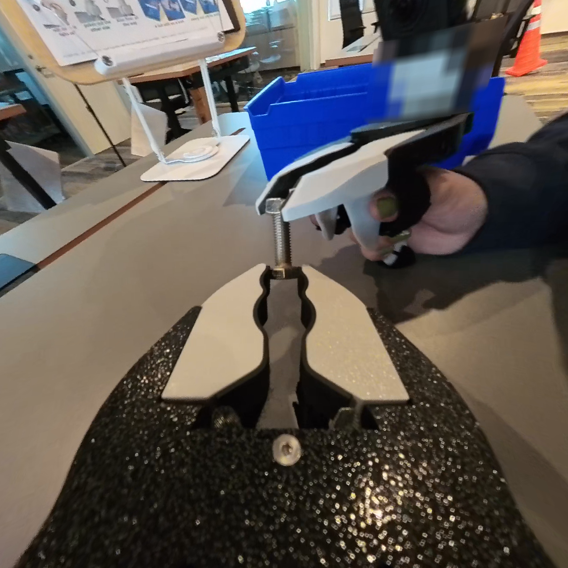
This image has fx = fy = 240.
Q1. Distance from camera: which is greater, the point at (555,135) or the point at (79,152)?
A1. the point at (79,152)

Q2. Where along the depth axis is the point at (84,239), counting from the camera?
A2. approx. 34.1 centimeters

Q3. camera to the point at (442,326) longer than camera to the point at (229,250)?
A3. no

Q4. From this vantage point, how far off is the point at (222,92)?
A4. approx. 445.5 centimeters

